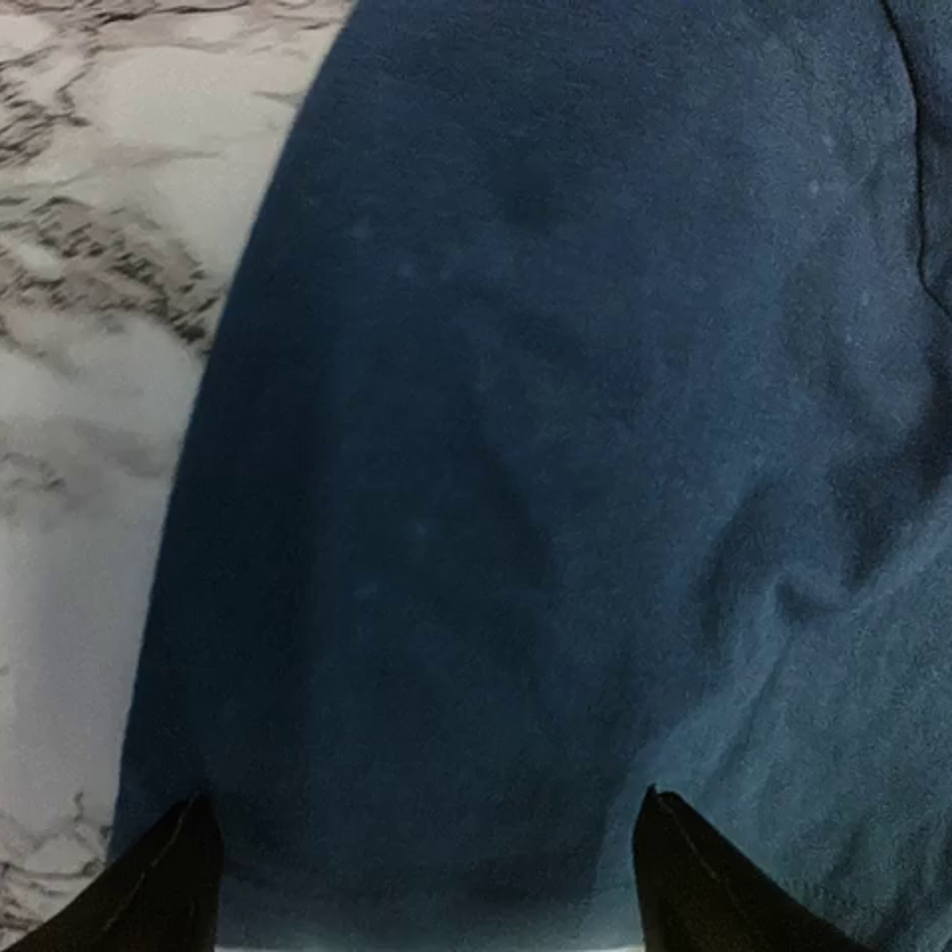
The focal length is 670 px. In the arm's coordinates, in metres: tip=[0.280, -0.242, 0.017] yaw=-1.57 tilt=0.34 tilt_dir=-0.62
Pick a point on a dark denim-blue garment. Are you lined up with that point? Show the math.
Dark denim-blue garment: at (613, 465)
Going straight down, the gripper lands at: (419, 814)
Error right in the image ≈ 0.030 m
Error up in the image ≈ 0.055 m
Image right, in the arm's axes = (cos(yaw), sin(yaw)) = (cos(-1.57), sin(-1.57)) = (0.001, -1.000)
Image up, in the arm's axes = (-sin(yaw), cos(yaw)) = (1.000, 0.001)
Move = error right * image right + error up * image up = 0.030 * (0.001, -1.000) + 0.055 * (1.000, 0.001) = (0.055, -0.030) m
New position = tip + move = (0.280, -0.242) + (0.055, -0.030) = (0.335, -0.272) m
Distance to move = sqrt(0.055^2 + (-0.030)^2) = 0.063 m
Lined up (within 0.02 m)? 0.063 >= 0.02, so no
